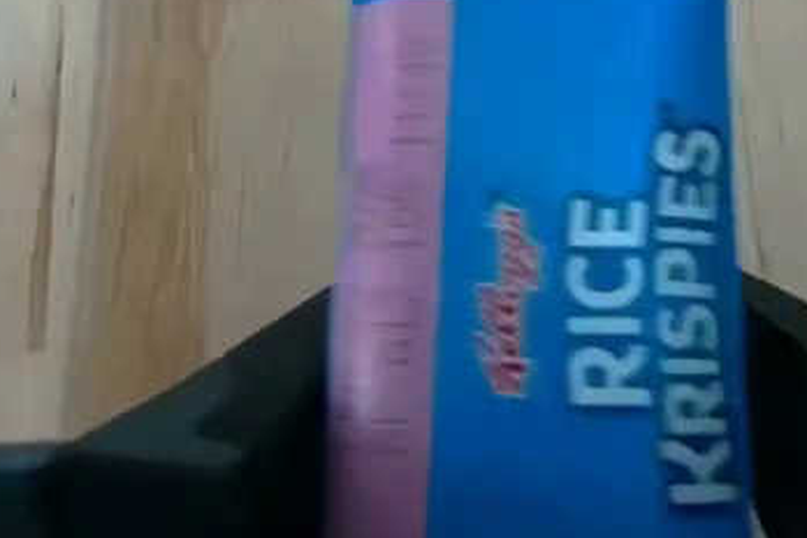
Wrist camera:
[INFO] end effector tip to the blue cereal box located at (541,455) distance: 4.5 centimeters
